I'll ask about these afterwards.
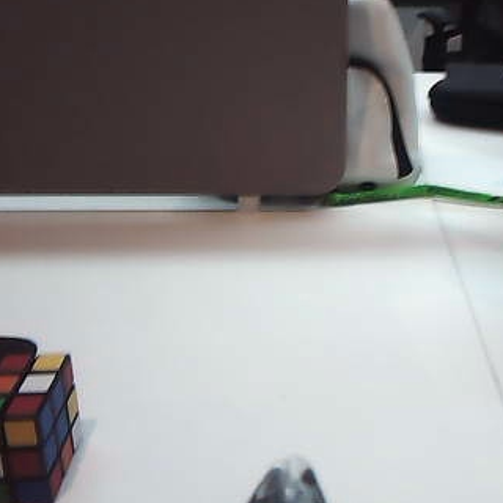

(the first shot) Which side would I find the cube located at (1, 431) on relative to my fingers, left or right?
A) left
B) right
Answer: A
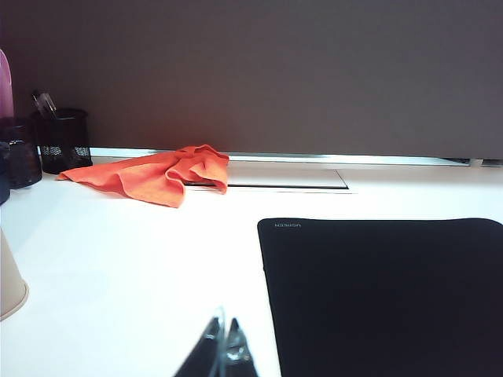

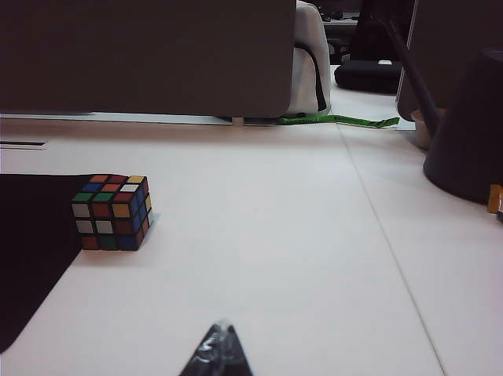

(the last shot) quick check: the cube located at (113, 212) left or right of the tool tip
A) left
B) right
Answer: A
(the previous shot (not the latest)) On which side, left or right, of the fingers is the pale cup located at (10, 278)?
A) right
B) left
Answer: B
